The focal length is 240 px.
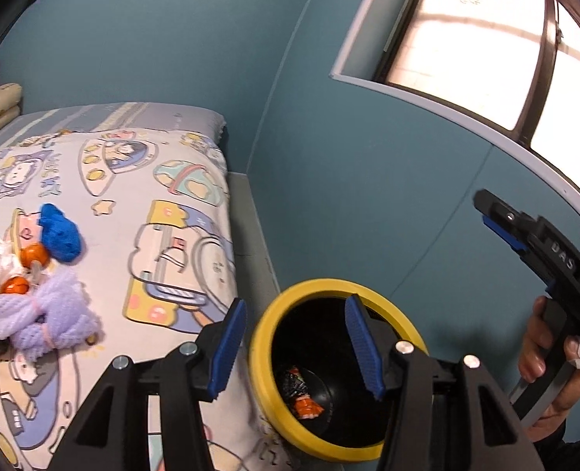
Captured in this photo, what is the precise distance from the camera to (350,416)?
352 mm

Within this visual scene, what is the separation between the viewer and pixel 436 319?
1.165 feet

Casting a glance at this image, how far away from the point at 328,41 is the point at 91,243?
3.596ft

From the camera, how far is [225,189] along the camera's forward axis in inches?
25.47

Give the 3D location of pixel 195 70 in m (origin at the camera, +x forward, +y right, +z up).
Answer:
(1.180, -0.615, 1.064)

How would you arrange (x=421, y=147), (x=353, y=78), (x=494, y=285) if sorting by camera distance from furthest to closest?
(x=353, y=78), (x=421, y=147), (x=494, y=285)

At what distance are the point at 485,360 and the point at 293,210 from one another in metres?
0.82

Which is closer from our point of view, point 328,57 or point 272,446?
point 272,446

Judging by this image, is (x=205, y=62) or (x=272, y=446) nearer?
(x=272, y=446)

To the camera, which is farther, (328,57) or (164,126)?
(164,126)

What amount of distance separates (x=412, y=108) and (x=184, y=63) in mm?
1432

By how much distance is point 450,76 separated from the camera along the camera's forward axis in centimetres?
47.2

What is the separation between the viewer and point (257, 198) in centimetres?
145.4

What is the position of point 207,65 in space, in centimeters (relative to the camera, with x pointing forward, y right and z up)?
(118.2, -53.4, 109.6)

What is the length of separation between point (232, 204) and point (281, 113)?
0.62 m

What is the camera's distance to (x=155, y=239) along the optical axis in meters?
0.33

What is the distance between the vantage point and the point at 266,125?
4.753ft

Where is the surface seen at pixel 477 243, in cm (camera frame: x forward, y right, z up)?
(29.8, 30.1, -1.0)

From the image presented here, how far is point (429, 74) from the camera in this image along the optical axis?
0.54 metres

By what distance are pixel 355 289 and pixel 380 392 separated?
321mm

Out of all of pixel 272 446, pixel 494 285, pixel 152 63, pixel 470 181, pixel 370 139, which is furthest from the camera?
pixel 152 63

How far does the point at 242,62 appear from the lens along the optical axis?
4.044 ft

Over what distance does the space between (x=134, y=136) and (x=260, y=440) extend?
0.92 m
